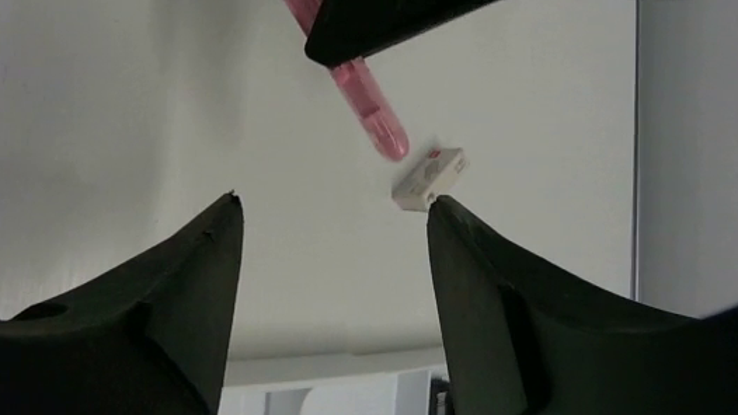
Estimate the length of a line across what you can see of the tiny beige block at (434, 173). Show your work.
Physical span: about 6.1 cm
Opposite edges: (402, 208), (459, 148)
Span in pixels = sqrt((459 - 402)^2 + (208 - 148)^2) = 83 px
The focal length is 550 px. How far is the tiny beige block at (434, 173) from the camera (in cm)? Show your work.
Depth = focal length * physical span / span in pixels = 550 * 6.1 / 83 = 40.4 cm
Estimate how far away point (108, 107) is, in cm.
29.4
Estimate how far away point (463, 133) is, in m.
0.445
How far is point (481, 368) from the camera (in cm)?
9.7
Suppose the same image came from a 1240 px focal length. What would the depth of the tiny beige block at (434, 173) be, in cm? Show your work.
Depth = focal length * physical span / span in pixels = 1240 * 6.1 / 83 = 91.1 cm
